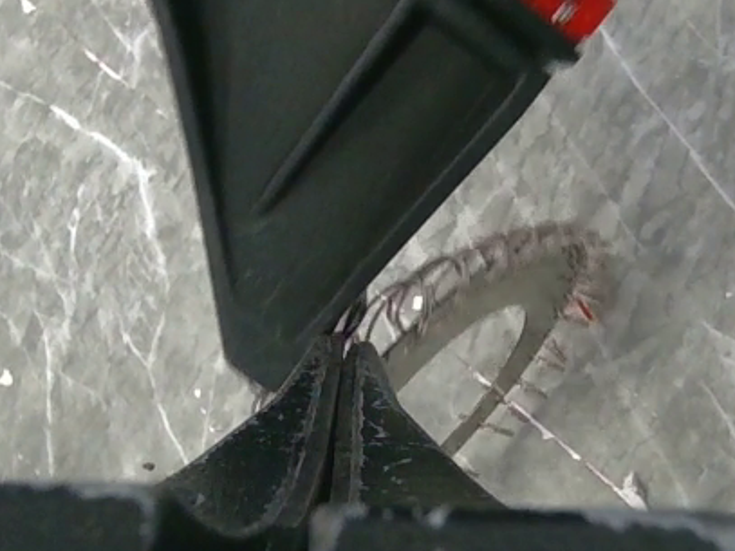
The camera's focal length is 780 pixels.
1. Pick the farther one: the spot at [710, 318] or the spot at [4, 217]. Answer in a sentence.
Measured from the camera, the farther of the spot at [710, 318] and the spot at [4, 217] is the spot at [4, 217].
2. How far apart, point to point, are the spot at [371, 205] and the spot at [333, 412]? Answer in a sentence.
Between the spot at [371, 205] and the spot at [333, 412], the distance is 4.5 centimetres.
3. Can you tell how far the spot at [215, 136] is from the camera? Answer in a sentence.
The picture puts the spot at [215, 136] at a depth of 13.6 centimetres.
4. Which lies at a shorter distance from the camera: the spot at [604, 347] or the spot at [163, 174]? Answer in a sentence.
Of the spot at [604, 347] and the spot at [163, 174], the one in front from the camera's view is the spot at [604, 347].
